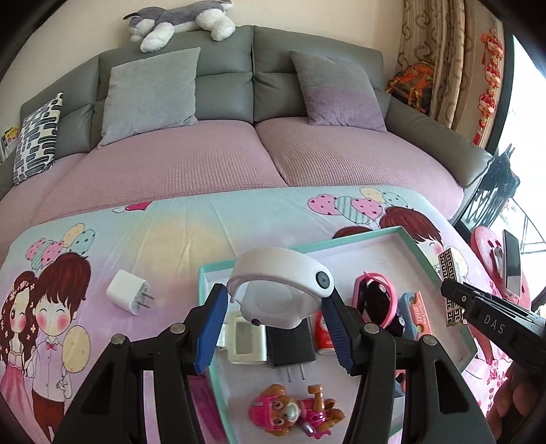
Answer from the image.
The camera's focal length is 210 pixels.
How far is the point at [333, 69] from me, looking through this camera?
1) 143.1cm 2) 66.3cm
2) 66.3cm

How do the point at [246, 127] and the point at [417, 328] compare, which is closer to the camera?
1) the point at [246, 127] 2) the point at [417, 328]
2) the point at [417, 328]

Give the depth of the point at [317, 96] relative to the camera.
1) 67.2cm 2) 31.0cm 3) 45.6cm 4) 99.0cm
1) 67.2cm

Which is the more distant of the point at [220, 148] and the point at [192, 90]?
1) the point at [220, 148] 2) the point at [192, 90]
2) the point at [192, 90]

